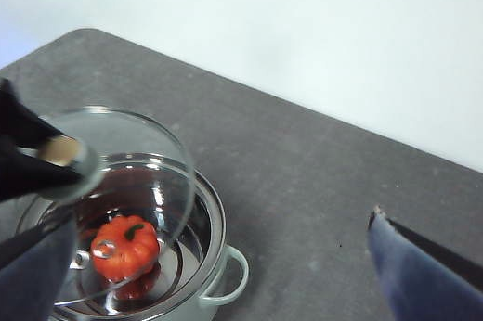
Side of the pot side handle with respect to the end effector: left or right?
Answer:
Left, no doubt.
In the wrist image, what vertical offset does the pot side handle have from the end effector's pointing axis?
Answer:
Jog 241 mm down.
